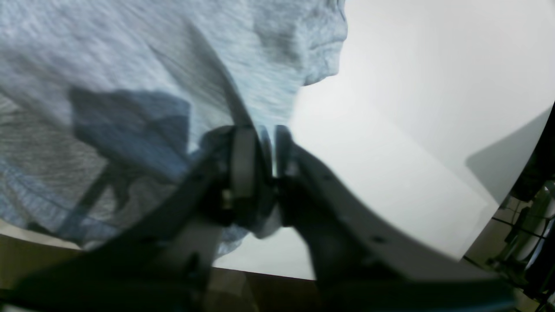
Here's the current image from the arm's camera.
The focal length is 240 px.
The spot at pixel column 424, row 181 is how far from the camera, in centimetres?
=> 25.2 centimetres
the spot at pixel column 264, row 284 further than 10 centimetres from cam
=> Yes
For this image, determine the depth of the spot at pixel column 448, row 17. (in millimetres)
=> 178 millimetres
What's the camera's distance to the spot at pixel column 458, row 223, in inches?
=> 12.5 inches
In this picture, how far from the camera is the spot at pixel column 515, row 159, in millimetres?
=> 300 millimetres
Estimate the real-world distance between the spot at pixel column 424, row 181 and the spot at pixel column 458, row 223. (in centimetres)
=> 12.6 centimetres
